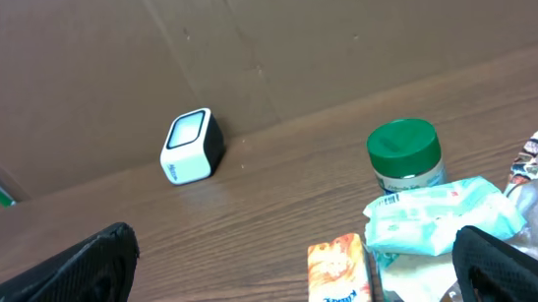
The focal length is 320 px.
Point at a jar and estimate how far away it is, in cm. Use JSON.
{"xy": [401, 144], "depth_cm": 29.3}
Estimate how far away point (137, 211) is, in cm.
55.6
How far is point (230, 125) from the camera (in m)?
0.685
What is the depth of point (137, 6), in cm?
57.7
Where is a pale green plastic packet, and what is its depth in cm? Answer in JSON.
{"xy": [417, 216], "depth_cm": 25.8}
